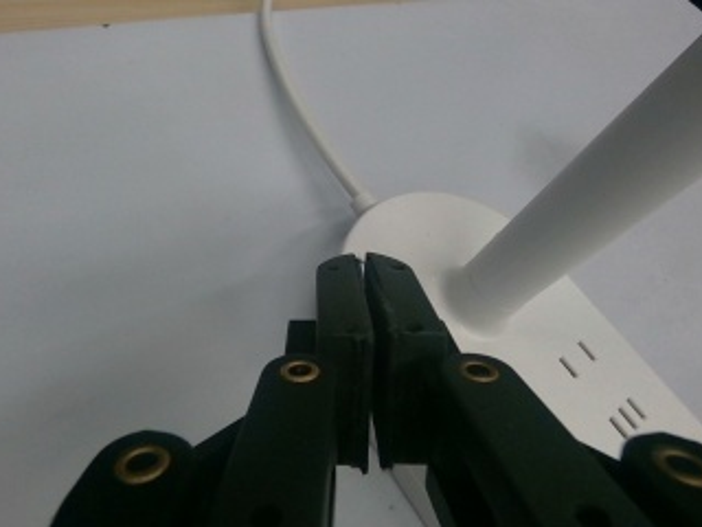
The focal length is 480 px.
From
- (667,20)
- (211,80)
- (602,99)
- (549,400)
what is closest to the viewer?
(549,400)

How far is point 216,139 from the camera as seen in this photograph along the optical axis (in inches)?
8.40

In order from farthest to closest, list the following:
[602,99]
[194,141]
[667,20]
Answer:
[667,20] > [602,99] > [194,141]

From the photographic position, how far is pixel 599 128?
327 mm

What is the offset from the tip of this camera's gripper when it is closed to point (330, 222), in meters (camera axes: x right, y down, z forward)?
(-0.011, -0.025, 0.096)

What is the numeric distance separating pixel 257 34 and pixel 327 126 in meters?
0.074

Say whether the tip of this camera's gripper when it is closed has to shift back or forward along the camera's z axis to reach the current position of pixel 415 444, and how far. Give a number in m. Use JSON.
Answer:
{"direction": "back", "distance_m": 0.035}

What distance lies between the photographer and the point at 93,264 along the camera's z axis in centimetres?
16.5

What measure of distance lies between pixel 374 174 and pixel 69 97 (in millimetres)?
142

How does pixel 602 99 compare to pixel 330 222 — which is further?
pixel 602 99

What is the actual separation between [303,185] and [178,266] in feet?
0.229

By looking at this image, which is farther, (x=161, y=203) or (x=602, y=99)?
(x=602, y=99)

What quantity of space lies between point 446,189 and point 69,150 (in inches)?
6.87

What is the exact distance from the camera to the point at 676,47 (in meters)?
0.437

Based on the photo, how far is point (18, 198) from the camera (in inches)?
6.63

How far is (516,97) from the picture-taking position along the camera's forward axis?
0.314 meters

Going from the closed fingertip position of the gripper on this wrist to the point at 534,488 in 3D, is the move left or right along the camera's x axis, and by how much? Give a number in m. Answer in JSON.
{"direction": "right", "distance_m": 0.018}

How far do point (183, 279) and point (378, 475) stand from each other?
3.85 inches

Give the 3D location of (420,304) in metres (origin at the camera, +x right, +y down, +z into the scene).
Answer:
(0.012, 0.007, 0.086)

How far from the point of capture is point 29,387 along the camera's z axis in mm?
139

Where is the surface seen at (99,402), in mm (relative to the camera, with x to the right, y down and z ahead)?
(-79, 44, 143)

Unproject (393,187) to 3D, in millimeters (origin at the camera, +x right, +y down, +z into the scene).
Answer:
(20, -37, 235)

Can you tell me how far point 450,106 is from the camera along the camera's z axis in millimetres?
286

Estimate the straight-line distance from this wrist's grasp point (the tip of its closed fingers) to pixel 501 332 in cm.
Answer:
7.7

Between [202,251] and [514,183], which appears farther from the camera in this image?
[514,183]

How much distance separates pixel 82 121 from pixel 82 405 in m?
0.122

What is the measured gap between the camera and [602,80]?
36.3cm
